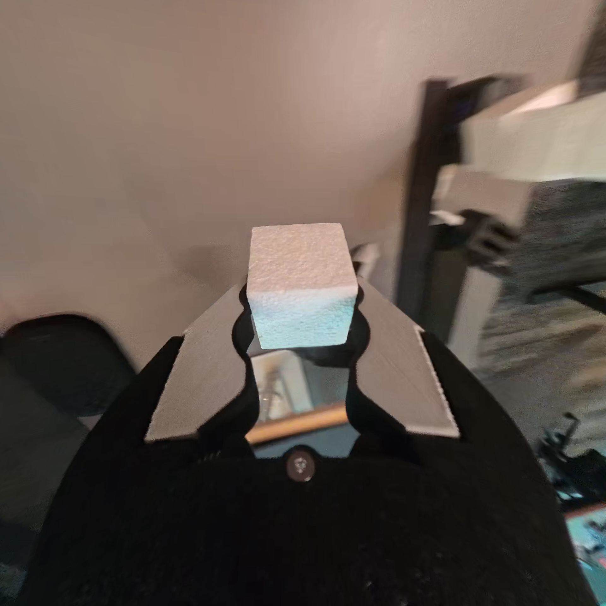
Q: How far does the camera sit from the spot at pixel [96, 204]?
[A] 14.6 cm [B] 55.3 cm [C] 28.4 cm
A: C
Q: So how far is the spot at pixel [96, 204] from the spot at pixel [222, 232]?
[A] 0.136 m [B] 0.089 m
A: A
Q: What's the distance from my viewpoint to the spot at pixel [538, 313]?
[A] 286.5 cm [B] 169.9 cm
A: B
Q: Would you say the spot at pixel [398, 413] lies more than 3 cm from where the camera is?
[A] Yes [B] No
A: A
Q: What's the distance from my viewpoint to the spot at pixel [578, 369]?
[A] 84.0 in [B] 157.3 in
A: A
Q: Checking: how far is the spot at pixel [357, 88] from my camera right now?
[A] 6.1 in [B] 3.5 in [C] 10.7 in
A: C
